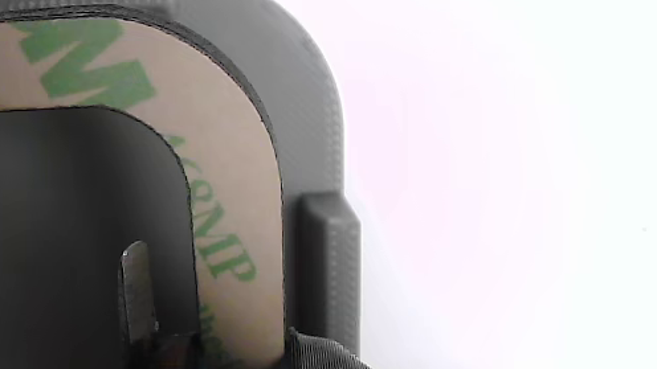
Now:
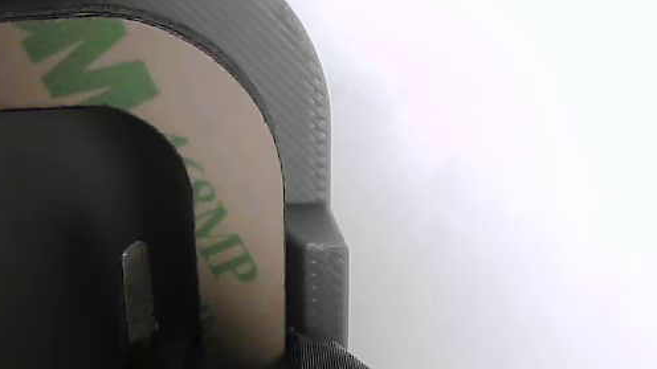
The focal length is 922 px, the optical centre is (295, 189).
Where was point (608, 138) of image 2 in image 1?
[574, 141]
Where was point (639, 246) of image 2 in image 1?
[602, 234]
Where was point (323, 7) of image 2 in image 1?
[332, 31]
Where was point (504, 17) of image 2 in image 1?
[484, 40]
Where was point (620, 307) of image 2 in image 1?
[586, 287]
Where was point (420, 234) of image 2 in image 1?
[413, 223]
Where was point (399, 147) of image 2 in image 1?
[395, 149]
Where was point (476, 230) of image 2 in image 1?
[460, 220]
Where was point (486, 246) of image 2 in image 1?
[469, 233]
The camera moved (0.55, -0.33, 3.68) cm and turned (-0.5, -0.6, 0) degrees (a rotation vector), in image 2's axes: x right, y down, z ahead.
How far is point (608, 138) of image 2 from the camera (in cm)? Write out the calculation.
In image 1: (574, 141)
Lens distortion: too large to triangulate
Depth ~ 19.9 cm
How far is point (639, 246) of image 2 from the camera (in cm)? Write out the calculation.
In image 1: (602, 234)
Lens distortion: too large to triangulate
Depth ~ 20.6 cm
